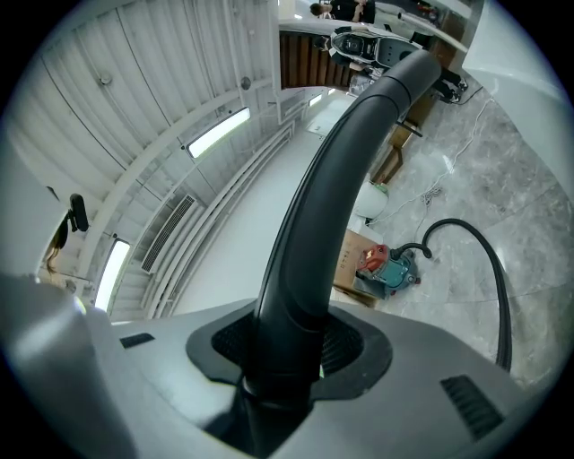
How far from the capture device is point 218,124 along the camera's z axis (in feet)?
4.514

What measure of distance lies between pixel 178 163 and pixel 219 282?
193.1 centimetres

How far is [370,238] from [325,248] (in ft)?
6.228

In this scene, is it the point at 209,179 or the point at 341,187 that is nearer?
the point at 341,187

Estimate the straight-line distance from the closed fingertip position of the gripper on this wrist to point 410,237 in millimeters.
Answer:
1586

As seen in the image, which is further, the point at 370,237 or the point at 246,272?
the point at 246,272

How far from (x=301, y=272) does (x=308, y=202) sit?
3.9cm

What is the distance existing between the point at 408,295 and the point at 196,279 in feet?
9.561

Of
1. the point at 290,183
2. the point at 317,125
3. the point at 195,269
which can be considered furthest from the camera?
the point at 317,125

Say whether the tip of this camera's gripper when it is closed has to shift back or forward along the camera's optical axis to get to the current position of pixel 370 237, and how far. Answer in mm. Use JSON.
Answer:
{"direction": "forward", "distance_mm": 1541}

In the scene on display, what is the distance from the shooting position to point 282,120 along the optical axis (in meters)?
2.661

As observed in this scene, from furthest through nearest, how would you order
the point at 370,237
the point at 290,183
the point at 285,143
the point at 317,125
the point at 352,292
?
the point at 317,125, the point at 285,143, the point at 290,183, the point at 370,237, the point at 352,292

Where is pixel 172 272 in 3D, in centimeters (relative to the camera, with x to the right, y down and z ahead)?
(-185.1, 66.5, 170.7)

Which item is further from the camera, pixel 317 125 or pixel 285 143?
pixel 317 125

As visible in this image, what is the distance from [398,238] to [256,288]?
2.064 metres

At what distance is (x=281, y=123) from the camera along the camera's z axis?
263.1 cm

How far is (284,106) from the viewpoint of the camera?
264.9 centimetres

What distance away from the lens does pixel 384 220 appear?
1.832m

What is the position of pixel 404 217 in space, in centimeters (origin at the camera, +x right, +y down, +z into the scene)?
(136.5, -16.3, 130.7)

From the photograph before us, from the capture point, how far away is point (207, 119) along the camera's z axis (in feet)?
4.797

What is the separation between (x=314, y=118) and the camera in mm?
3917

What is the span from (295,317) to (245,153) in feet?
10.520

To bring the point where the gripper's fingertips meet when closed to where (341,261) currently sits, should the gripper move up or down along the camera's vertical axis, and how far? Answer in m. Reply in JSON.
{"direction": "down", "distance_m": 0.250}

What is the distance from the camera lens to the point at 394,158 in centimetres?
191.0

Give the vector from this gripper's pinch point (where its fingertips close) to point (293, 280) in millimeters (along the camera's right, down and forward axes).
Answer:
(9, -26, -35)

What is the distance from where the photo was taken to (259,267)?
2.134 metres

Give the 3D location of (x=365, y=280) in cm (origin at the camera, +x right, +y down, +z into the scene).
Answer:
(69.5, 44.7, 109.9)
